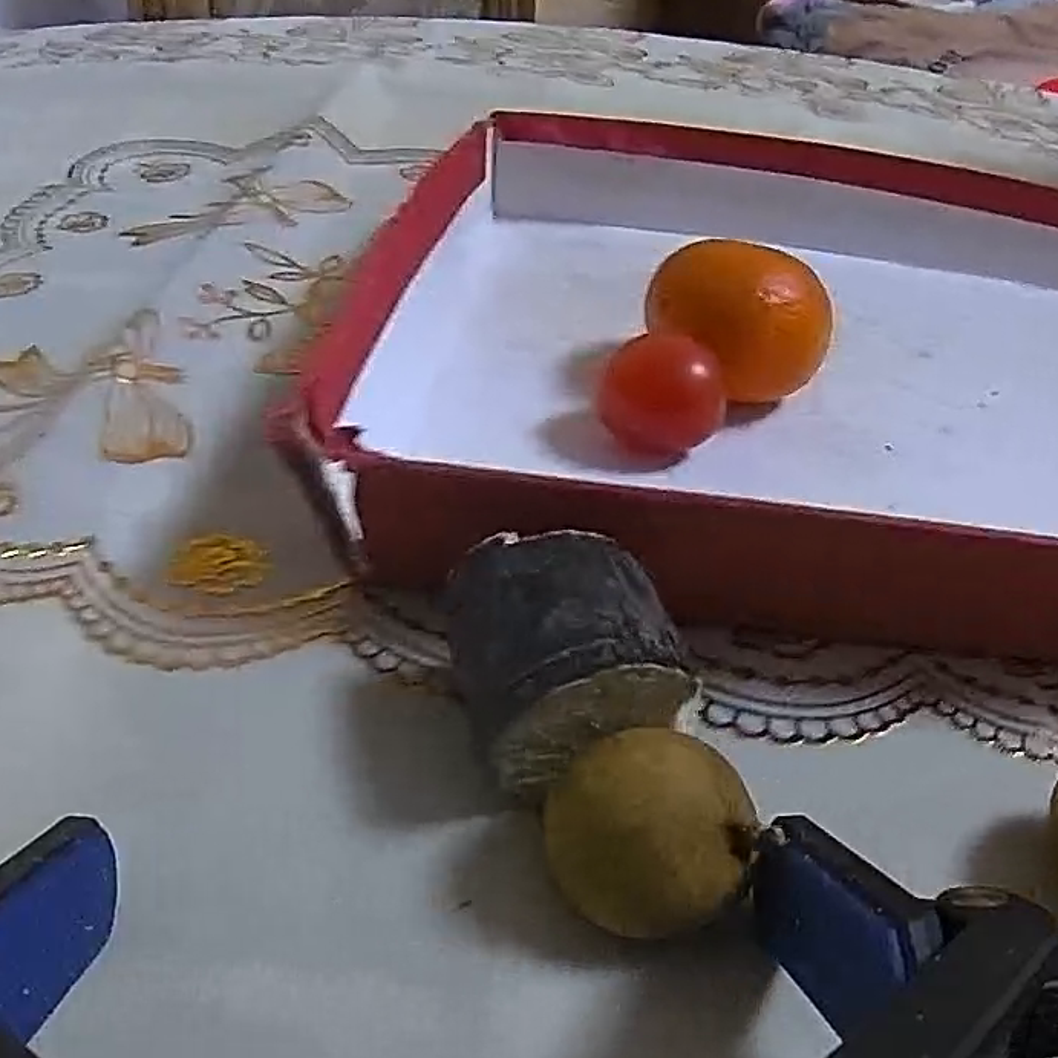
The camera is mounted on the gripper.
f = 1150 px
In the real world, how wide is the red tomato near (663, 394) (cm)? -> ~2.8 cm.
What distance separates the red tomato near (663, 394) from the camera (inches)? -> ~9.3 in.
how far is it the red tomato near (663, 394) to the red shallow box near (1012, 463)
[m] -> ~0.092 m.
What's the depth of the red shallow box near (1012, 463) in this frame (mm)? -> ~250 mm.
